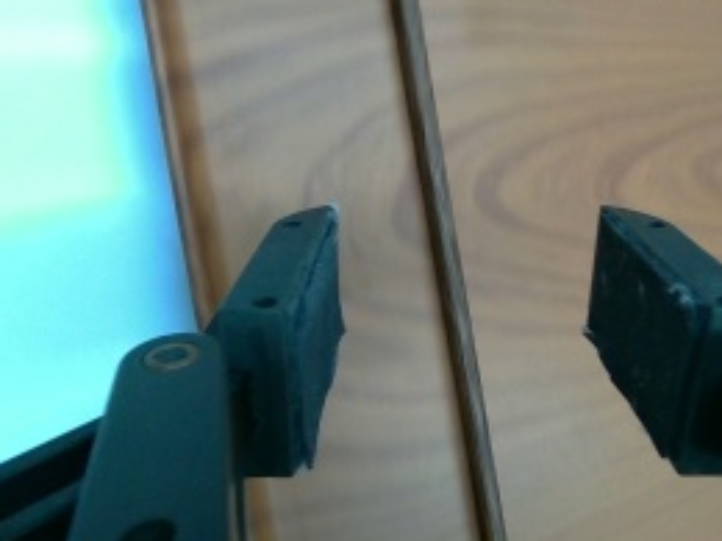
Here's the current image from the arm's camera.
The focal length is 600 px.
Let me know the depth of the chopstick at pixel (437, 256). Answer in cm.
The distance between the lens and the chopstick at pixel (437, 256) is 16.0 centimeters.
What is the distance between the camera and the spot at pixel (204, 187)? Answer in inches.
From where the picture was taken, the spot at pixel (204, 187) is about 5.5 inches away.
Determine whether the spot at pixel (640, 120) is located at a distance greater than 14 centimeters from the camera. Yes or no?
Yes
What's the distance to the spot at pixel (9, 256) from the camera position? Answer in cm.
The spot at pixel (9, 256) has a depth from the camera of 12.9 centimeters.
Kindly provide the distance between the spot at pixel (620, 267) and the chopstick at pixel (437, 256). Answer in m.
The Euclidean distance from the spot at pixel (620, 267) to the chopstick at pixel (437, 256) measures 0.068 meters.
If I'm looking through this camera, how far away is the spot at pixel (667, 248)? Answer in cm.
The spot at pixel (667, 248) is at a depth of 8.8 centimeters.
